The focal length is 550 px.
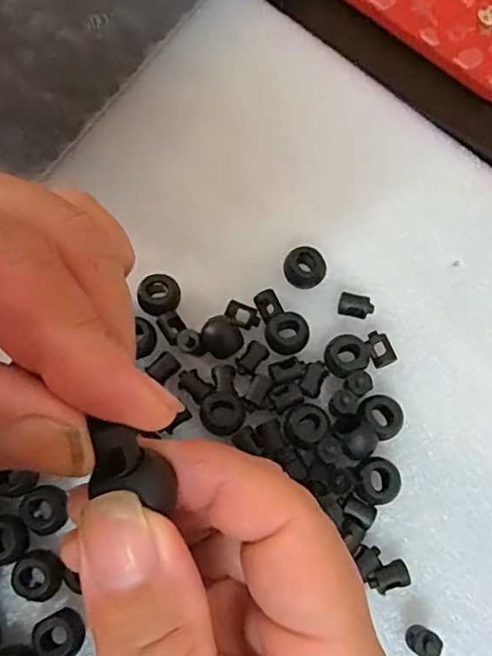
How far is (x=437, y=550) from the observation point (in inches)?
8.17

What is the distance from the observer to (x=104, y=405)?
9.9 cm

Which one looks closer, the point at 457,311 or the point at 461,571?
the point at 461,571

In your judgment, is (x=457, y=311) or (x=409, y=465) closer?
(x=409, y=465)

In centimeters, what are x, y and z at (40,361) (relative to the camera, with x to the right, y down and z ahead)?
(-3.6, 0.6, 9.7)

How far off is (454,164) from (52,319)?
0.23 meters

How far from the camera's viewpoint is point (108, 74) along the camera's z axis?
0.858 feet

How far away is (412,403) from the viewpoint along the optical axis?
227mm

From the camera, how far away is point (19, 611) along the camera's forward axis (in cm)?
19.9

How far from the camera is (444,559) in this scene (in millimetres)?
206

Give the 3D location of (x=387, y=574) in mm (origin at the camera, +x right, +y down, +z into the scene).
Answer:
(52, 91, 196)

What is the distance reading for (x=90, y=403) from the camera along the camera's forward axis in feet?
0.32

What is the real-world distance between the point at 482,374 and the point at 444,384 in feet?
0.06

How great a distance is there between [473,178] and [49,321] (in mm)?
228

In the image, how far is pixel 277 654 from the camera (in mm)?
106

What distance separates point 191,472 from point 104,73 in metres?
0.21

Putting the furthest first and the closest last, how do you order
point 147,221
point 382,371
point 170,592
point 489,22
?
1. point 489,22
2. point 147,221
3. point 382,371
4. point 170,592

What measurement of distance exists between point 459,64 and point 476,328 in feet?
0.46

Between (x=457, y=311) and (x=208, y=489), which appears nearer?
(x=208, y=489)

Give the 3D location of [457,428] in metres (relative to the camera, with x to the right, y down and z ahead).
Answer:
(0.087, 0.042, 0.224)

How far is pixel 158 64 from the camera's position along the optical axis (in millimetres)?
280

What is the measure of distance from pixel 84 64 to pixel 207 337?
13.3 cm

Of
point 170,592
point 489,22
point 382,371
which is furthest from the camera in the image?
point 489,22
